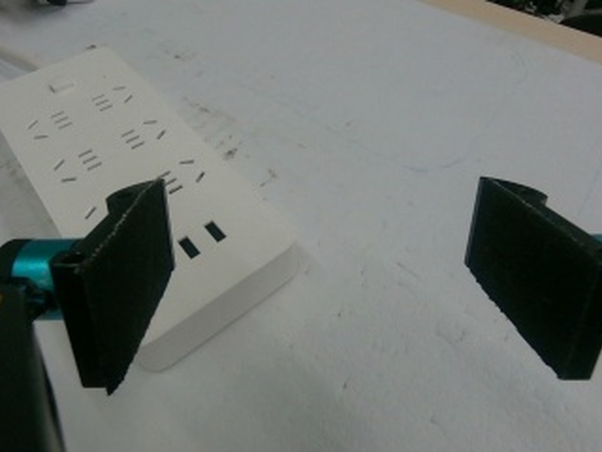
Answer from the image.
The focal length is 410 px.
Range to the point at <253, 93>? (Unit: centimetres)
29.8cm
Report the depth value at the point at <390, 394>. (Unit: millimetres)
175mm
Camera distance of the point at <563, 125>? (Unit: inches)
11.1in
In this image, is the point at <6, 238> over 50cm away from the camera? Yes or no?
no
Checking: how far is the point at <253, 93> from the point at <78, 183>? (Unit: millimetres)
144mm
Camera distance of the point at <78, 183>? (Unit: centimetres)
20.4cm
